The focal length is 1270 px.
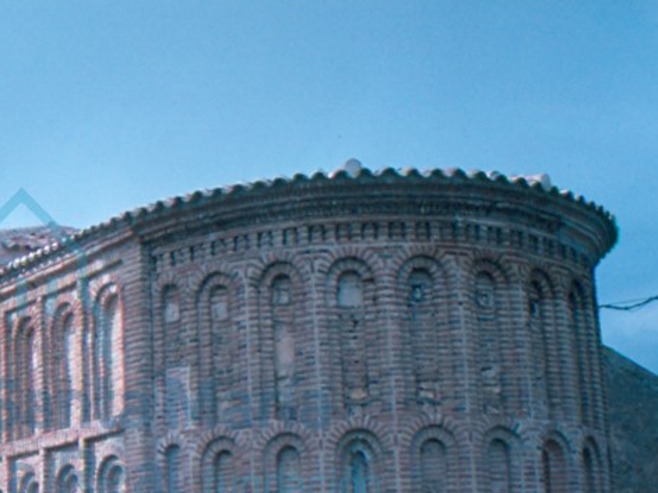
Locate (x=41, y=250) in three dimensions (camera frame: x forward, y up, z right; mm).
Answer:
(16929, -43, -3879)

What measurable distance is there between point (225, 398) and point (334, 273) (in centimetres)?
198

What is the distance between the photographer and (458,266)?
15.4 m

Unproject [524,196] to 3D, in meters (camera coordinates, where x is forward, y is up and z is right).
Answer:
(15.98, 0.59, 2.34)

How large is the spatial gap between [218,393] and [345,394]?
5.05 feet

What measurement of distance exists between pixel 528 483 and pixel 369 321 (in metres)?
2.63

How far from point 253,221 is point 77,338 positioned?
309 centimetres

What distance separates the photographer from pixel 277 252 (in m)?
15.3

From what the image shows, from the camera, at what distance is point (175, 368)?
15.5 meters

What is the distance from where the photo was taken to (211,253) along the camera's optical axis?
15.5m

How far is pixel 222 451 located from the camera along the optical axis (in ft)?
49.1

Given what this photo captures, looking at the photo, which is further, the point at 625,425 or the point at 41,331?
the point at 625,425

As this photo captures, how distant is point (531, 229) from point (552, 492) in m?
3.21

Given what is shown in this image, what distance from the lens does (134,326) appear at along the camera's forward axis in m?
15.6

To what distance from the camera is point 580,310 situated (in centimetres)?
1691

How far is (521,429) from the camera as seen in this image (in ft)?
49.9

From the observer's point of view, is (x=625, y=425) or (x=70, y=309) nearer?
(x=70, y=309)

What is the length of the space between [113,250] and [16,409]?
3009mm

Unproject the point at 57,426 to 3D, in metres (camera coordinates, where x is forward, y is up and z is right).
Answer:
(16.67, -2.41, -3.62)

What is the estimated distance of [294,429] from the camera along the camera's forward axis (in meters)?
14.7
